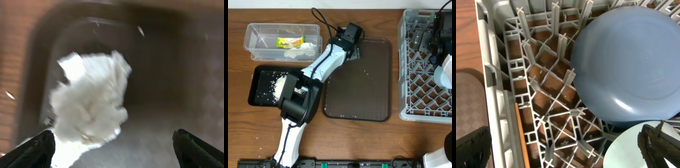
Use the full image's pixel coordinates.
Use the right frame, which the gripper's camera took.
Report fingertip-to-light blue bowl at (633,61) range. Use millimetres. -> 158 mm
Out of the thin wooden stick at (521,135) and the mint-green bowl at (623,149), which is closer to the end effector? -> the mint-green bowl
